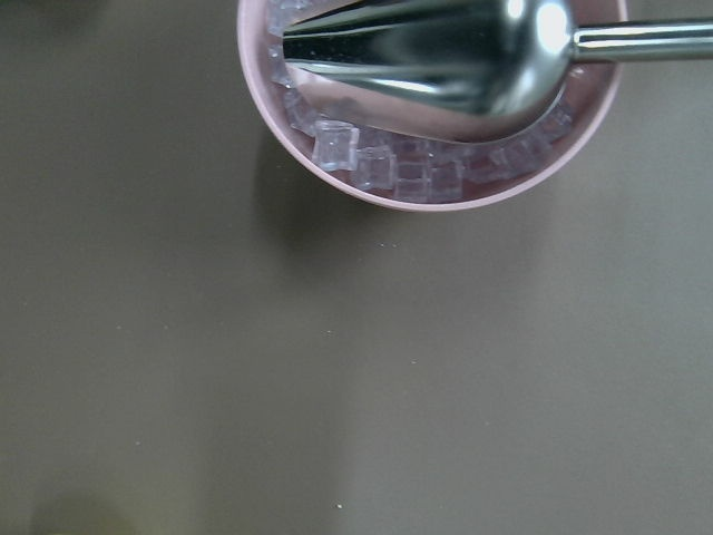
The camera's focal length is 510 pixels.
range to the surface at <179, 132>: 36 cm.
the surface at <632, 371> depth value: 34 cm.
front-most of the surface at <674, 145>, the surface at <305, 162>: The surface at <305, 162>.
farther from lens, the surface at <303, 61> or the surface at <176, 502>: The surface at <176, 502>.
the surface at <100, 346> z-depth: 35 cm.
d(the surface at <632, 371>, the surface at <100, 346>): 36 cm.
